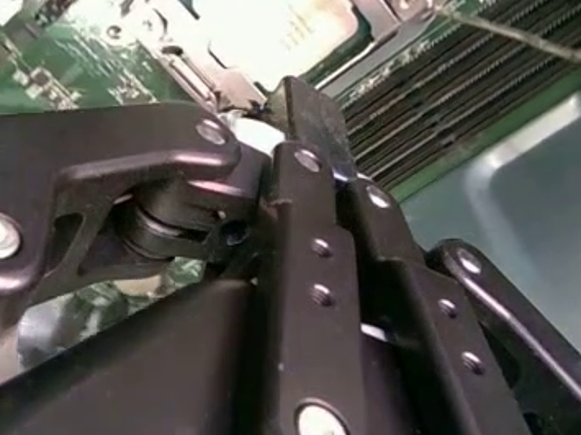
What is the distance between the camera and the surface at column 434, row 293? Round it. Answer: 0.10 m
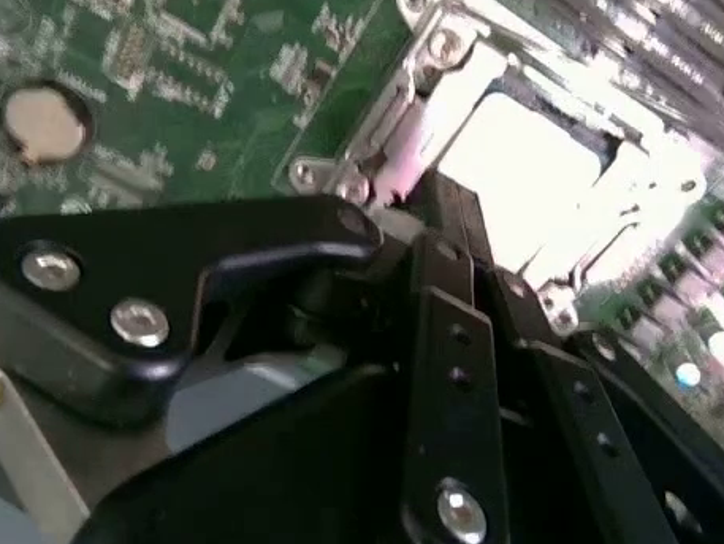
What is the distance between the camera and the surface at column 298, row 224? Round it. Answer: 0.10 m
